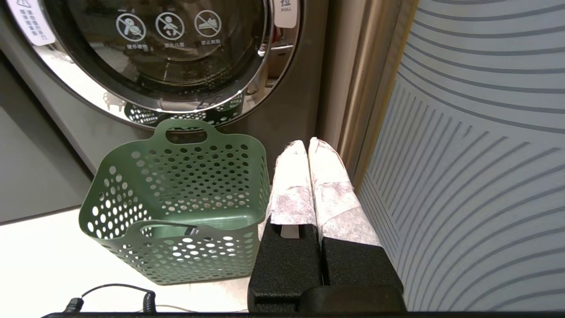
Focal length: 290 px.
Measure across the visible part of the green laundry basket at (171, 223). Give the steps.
True size ≈ 40.3 cm
Edges: (153, 281), (203, 122)
Apparent size = √((203 − 153)² + (281 − 122)²) = 167 px
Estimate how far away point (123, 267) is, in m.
0.78
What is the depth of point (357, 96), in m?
0.40
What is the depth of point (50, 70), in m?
0.57
